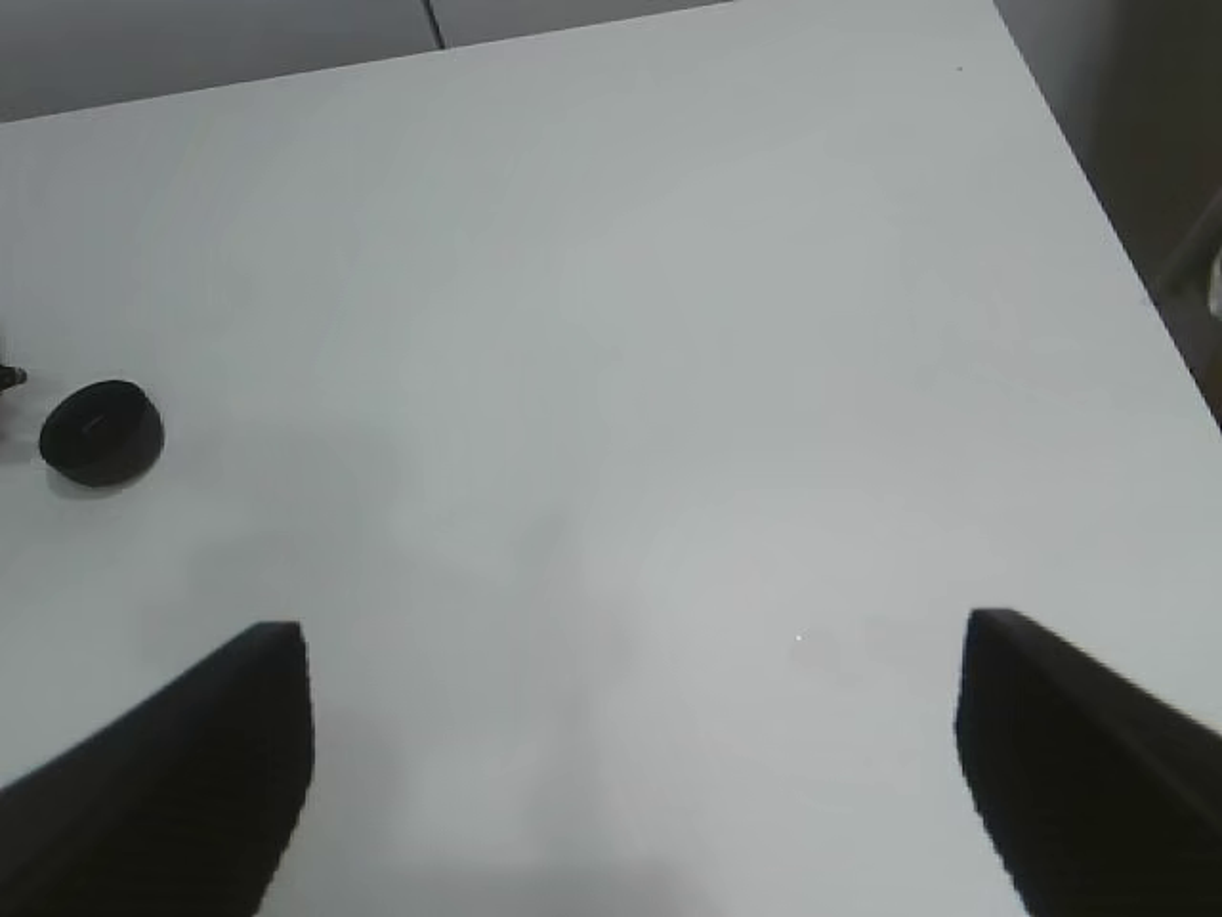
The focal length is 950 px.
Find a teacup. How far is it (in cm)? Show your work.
Position in the image: (102, 434)
Opposite edges: (70, 396), (135, 478)
Apparent size = √((135 − 70)² + (478 − 396)²) = 105 px
Actual size ≈ 5.3 cm
Distance = focal length × actual size / apparent size = 950 × 5.3 / 105 = 48.0 cm
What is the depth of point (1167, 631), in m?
0.371
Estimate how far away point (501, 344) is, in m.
0.489
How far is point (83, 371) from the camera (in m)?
0.500
